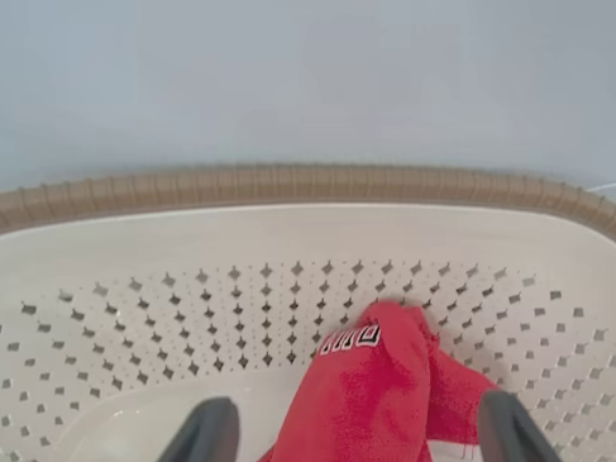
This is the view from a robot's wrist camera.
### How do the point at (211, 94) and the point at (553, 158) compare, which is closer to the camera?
The point at (211, 94).

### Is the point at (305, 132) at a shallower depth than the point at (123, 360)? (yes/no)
Yes.

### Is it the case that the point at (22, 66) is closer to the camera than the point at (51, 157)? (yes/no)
Yes.

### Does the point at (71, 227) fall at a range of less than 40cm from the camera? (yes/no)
Yes.

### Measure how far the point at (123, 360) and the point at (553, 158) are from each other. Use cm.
22.0cm.

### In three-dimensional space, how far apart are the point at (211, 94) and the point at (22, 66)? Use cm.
5.4cm.

